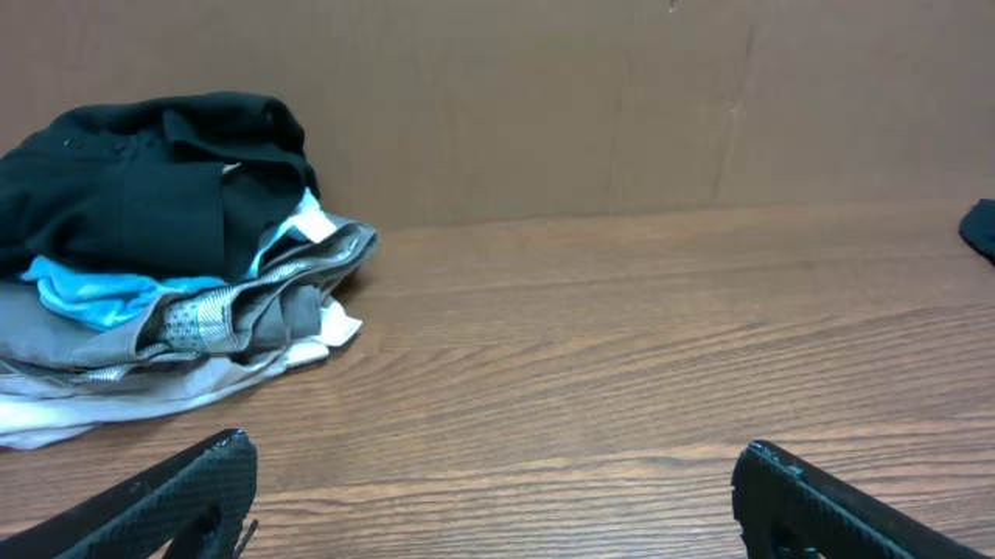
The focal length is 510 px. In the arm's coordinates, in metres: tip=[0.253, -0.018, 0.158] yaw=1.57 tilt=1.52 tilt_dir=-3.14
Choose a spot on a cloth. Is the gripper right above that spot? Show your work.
Cloth: pixel (122, 199)
Spot straight below the gripper: below the picture
Offset right in the picture ≈ -0.234 m
Offset up in the picture ≈ 0.229 m
Picture right, in the arm's axes = (cos(yaw), sin(yaw)) = (cos(1.57), sin(1.57)) = (0.001, 1.000)
Picture up, in the arm's axes = (-sin(yaw), cos(yaw)) = (-1.000, 0.001)
Move = offset right · picture right + offset up · picture up = -0.234 · (0.001, 1.000) + 0.229 · (-1.000, 0.001) = (-0.229, -0.234) m
Target = tip + move = (0.253, -0.018) + (-0.229, -0.234) = (0.024, -0.252) m
Distance to move = √((-0.229)² + (-0.234)²) = 0.327 m
Lined up (within 0.02 m)? 0.327 ≥ 0.02, so no
